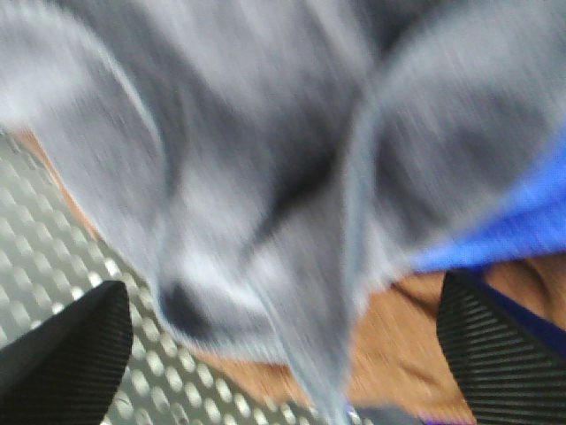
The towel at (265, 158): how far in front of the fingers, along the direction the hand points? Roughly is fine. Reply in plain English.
Depth-wise, along the approach, the towel at (265, 158) lies in front of the fingers by 0.04 meters.
